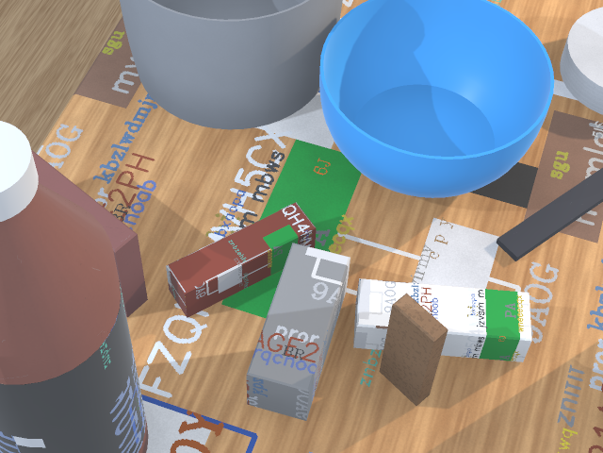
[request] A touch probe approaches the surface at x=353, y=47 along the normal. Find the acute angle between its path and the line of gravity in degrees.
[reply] roughly 77°
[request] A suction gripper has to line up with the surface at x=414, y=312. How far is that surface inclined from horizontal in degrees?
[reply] roughly 1°
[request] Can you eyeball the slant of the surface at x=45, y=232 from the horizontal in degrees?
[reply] roughly 63°
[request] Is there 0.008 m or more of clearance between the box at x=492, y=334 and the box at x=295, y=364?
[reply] no
